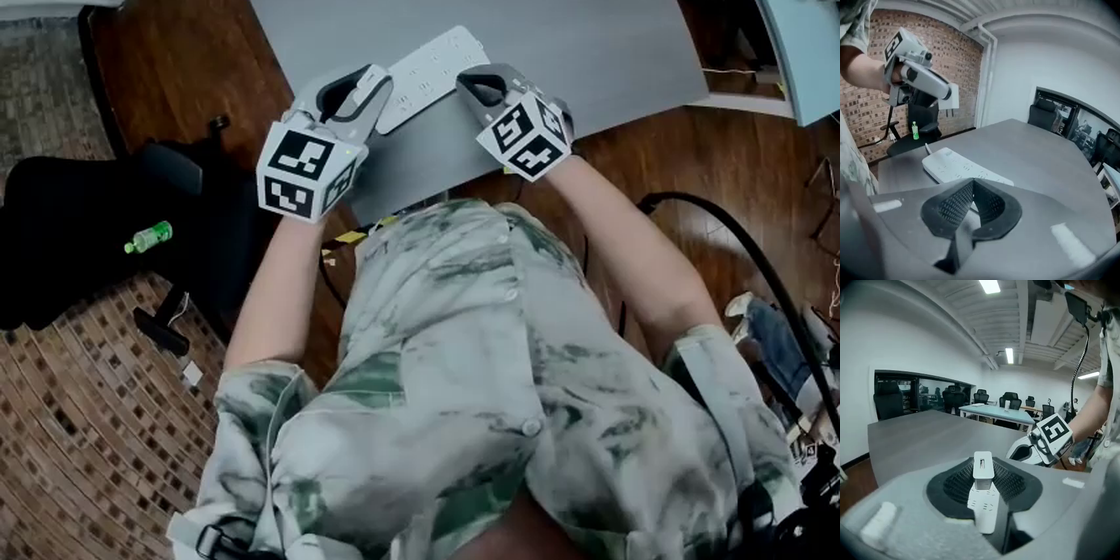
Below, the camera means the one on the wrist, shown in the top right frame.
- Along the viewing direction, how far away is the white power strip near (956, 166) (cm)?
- I'd say 17.6 cm.
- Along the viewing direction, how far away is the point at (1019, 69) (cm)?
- I'd say 119.6 cm.
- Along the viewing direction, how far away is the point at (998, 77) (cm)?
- I'd say 145.8 cm.
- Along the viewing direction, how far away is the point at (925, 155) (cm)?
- I'd say 22.1 cm.
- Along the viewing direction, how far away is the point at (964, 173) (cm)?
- I'd say 16.3 cm.
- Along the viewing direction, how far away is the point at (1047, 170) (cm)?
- I'd say 24.2 cm.
